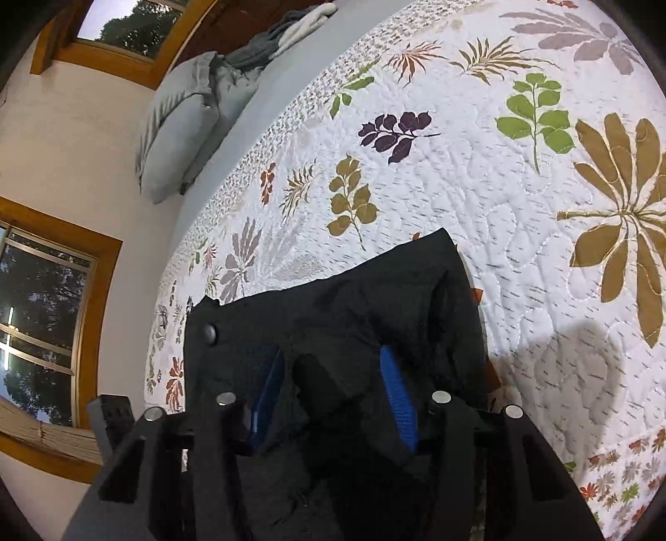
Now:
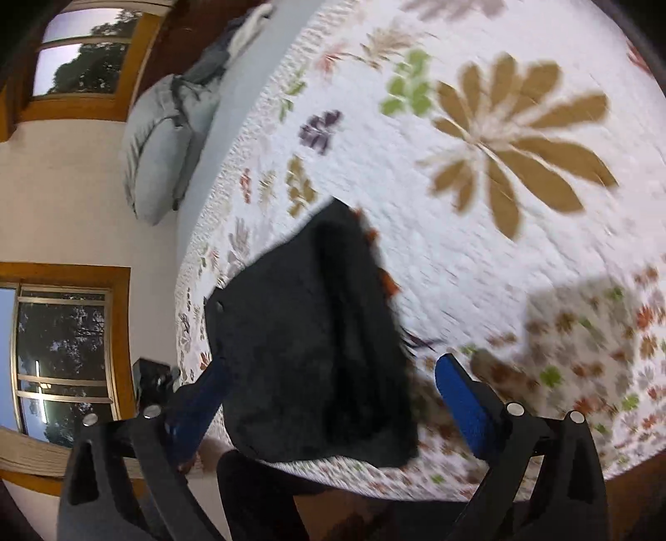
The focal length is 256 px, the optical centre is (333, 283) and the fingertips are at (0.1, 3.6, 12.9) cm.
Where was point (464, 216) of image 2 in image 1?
[608, 304]
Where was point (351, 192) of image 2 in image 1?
[436, 222]
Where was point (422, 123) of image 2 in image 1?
[557, 159]
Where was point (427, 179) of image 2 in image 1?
[567, 237]
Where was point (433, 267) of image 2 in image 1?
[558, 363]
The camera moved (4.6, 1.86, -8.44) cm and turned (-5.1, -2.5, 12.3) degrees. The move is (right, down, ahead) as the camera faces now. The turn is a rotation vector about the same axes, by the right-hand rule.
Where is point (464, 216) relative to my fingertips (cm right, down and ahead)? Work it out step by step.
In image 1: (608, 304)
Lens distortion: too large to triangulate
Depth by eye: about 14.2 cm
Right of the camera: about 8.3 cm
Down from the camera: about -4.2 cm
Offset = (right, down, depth) - fingertips = (8.3, -4.2, 14.2) - (0.1, 3.6, 12.9) = (8.2, -7.8, 1.3) cm
Would closing now pinch that exact spot? no
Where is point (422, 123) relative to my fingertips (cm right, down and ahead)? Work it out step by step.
In image 1: (557, 159)
Lens distortion: too large to triangulate
Depth by eye: about 16.0 cm
Right of the camera: about 6.9 cm
Down from the camera: about -12.2 cm
Offset = (right, down, depth) - fingertips = (6.9, -12.2, 16.0) - (0.1, 3.6, 12.9) = (6.8, -15.8, 3.1) cm
Would closing now pinch that exact spot? no
